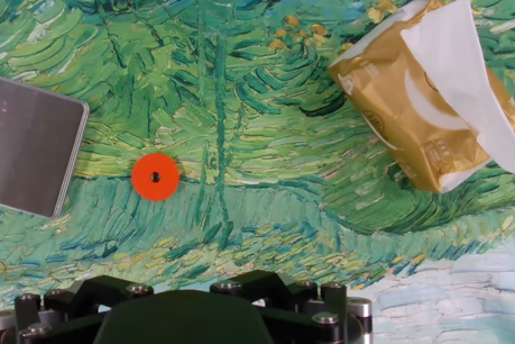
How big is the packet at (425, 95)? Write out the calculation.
True size ≈ 14.2 cm
Edges: (390, 16), (464, 180)
Size in pixels = √((464 - 390)² + (180 - 16)²) = 180 px
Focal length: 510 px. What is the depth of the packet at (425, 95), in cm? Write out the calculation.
Depth = focal length × true size / size in pixels = 510 × 14.2 / 180 = 40.2 cm
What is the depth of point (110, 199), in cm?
43.7
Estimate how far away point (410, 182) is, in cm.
44.0
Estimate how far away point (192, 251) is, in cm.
43.9
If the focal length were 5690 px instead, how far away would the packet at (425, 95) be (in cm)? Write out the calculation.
Depth = focal length × true size / size in pixels = 5690 × 14.2 / 180 = 448.9 cm
